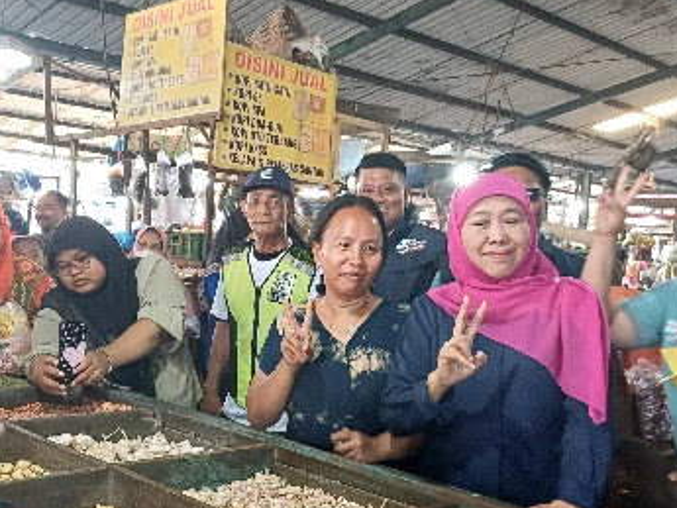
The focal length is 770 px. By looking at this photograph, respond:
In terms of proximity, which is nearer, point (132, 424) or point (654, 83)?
point (132, 424)

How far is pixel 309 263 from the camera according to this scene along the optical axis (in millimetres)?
3873

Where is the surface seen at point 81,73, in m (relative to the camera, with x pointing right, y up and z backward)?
(-3.68, 2.58, -10.93)

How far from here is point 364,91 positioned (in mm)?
12566

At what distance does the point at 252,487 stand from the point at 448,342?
86cm

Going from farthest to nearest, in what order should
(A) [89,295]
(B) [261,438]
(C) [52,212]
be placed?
(C) [52,212]
(A) [89,295]
(B) [261,438]

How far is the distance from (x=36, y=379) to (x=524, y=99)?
12288 millimetres

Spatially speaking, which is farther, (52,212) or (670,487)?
(52,212)

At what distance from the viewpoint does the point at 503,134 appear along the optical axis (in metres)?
15.5

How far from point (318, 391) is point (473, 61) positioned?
1037cm

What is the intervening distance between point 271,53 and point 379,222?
297 centimetres

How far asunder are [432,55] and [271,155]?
7343 mm

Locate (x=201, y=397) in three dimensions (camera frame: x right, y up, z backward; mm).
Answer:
(-716, -747, -3948)

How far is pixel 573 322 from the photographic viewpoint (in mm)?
2372

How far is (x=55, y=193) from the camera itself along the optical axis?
7.21m

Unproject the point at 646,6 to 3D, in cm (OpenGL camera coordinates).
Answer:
(407, 327, -1054)

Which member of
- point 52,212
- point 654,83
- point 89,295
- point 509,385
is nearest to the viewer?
point 509,385

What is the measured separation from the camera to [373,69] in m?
11.8

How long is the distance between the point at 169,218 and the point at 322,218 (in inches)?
191

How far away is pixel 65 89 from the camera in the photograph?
12.6 metres

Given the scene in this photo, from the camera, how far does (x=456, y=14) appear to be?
10.5 metres

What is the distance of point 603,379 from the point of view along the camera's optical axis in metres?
2.28
